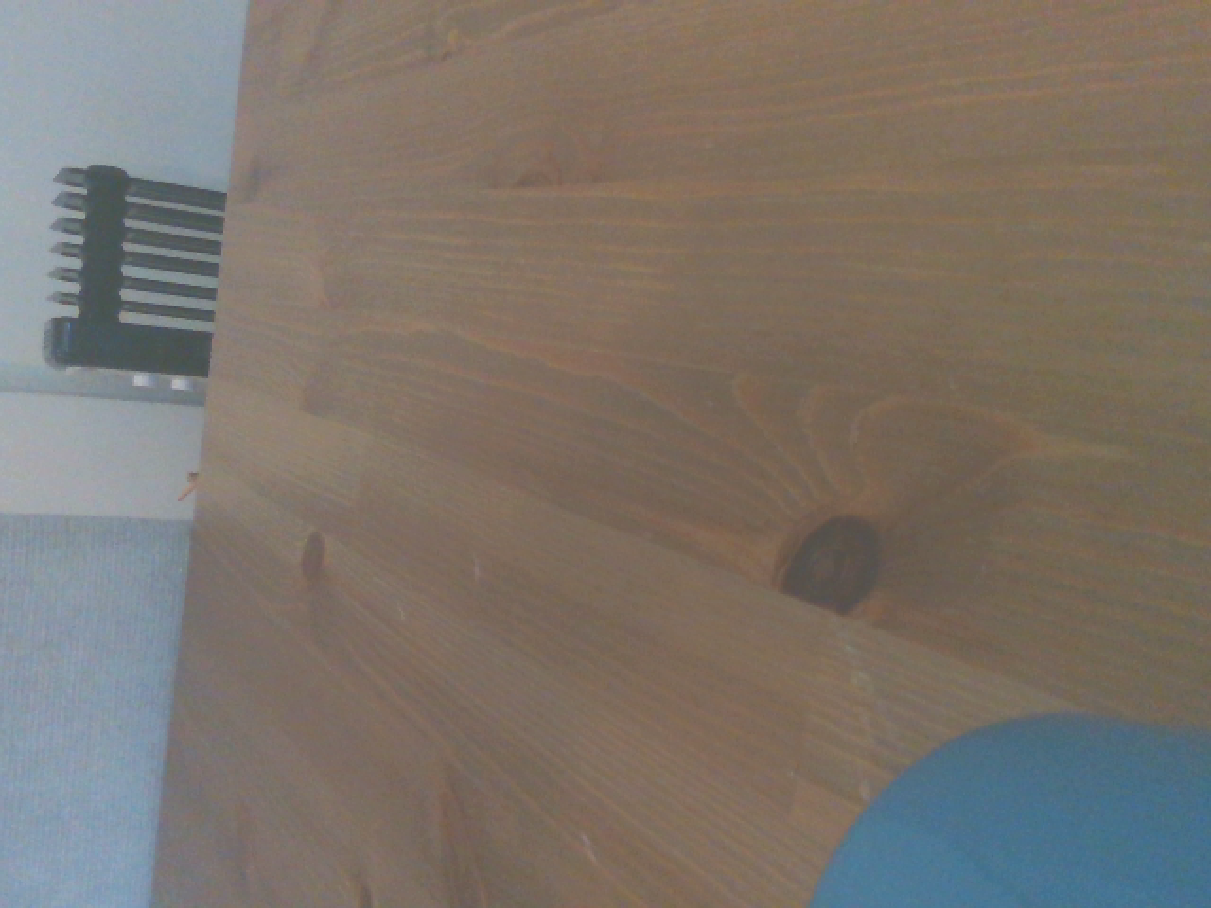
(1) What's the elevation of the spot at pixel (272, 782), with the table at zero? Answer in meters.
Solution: It's 0.000 m up.
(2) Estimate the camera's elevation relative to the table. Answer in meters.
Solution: The camera is at 0.175 m.
